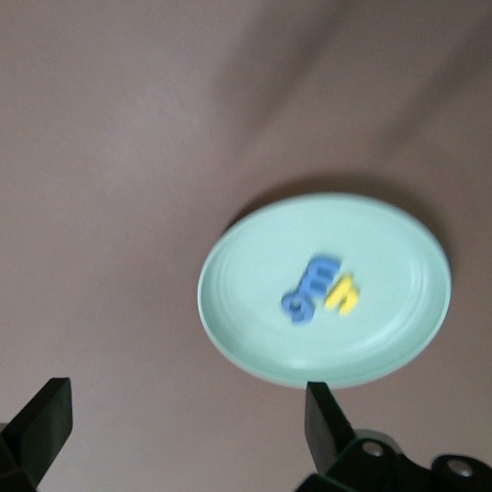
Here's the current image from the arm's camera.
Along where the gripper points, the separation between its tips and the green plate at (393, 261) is 6.1 in.
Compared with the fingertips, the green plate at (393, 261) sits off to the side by 6.0 in to the right.
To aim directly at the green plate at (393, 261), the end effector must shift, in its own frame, up.
